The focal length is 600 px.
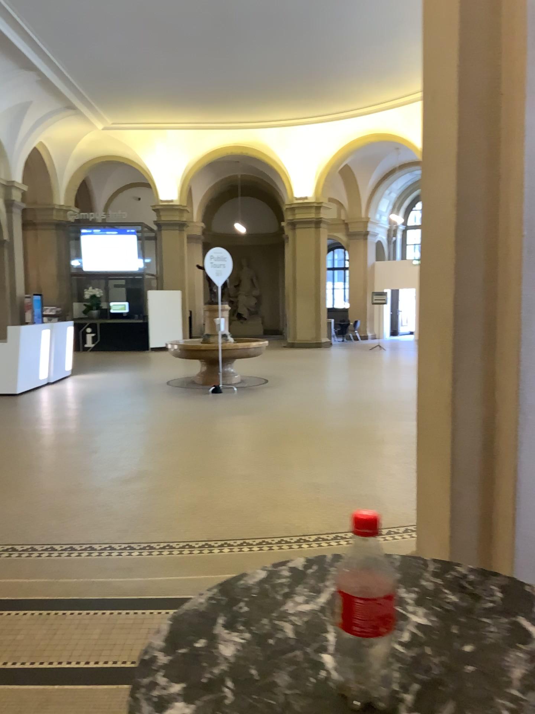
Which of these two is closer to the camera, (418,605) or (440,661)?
(440,661)

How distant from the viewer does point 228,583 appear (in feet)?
2.96

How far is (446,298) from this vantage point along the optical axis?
8.05 ft

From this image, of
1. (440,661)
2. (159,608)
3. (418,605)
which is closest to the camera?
(440,661)

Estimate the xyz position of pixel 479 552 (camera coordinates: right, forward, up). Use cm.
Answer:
(88, 247, -84)

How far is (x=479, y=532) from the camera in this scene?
2.49 meters

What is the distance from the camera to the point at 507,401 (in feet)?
7.47

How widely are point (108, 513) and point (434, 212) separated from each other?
3117 millimetres

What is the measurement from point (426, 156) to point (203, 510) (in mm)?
2898

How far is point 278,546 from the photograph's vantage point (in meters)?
3.80

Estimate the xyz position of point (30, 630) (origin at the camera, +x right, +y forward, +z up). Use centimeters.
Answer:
(-111, 281, -132)

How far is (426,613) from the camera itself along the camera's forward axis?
2.72ft

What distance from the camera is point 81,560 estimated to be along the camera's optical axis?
141 inches

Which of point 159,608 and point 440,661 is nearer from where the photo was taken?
point 440,661

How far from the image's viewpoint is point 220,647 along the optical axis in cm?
76

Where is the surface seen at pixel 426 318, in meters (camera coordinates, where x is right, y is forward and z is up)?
(0.71, 2.63, 0.14)

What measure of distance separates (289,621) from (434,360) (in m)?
1.93

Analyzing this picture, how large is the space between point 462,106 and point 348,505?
9.80ft

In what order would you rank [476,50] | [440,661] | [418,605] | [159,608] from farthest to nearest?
[159,608]
[476,50]
[418,605]
[440,661]

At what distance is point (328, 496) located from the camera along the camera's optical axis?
4562 millimetres

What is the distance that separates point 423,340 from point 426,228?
49 cm

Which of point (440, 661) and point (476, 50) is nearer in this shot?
point (440, 661)

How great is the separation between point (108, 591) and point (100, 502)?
1390 millimetres
